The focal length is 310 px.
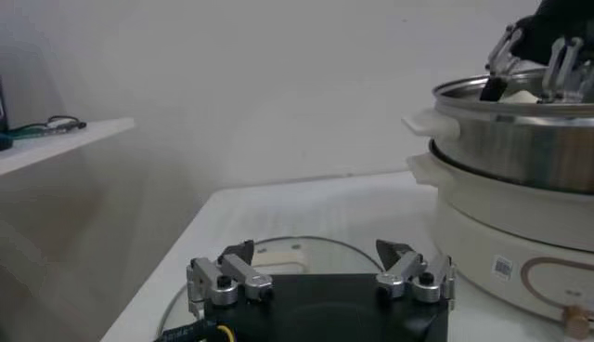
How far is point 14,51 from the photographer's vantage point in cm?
67.7

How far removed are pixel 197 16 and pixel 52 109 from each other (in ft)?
1.384

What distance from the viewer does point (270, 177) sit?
0.748 metres

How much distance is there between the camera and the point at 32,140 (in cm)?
47.4

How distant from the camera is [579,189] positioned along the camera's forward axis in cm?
24.6

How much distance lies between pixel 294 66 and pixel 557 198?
20.67 inches

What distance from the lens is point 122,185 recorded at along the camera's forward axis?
77.5cm

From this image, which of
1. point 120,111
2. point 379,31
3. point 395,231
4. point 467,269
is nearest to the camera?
point 467,269

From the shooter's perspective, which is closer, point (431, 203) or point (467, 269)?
point (467, 269)

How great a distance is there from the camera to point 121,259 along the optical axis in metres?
0.854

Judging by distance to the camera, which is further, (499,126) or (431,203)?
(431,203)

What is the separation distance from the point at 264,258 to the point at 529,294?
27.5cm

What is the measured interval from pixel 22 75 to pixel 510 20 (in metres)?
1.060

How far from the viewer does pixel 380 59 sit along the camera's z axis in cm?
64.1

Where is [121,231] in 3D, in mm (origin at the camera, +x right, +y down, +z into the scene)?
(-486, 157, 823)

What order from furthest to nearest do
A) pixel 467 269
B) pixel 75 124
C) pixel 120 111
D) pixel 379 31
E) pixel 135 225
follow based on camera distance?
pixel 135 225, pixel 120 111, pixel 379 31, pixel 75 124, pixel 467 269

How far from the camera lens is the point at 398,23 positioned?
61.4 cm

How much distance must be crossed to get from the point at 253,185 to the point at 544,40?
1.973 feet

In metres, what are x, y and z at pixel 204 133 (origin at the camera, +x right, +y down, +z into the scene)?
(-0.225, -0.095, 0.719)

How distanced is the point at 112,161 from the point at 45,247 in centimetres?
36.2

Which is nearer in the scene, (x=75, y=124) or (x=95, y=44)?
(x=75, y=124)

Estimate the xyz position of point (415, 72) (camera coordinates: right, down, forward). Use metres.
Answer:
(0.245, -0.216, 0.645)

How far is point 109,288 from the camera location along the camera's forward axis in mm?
893
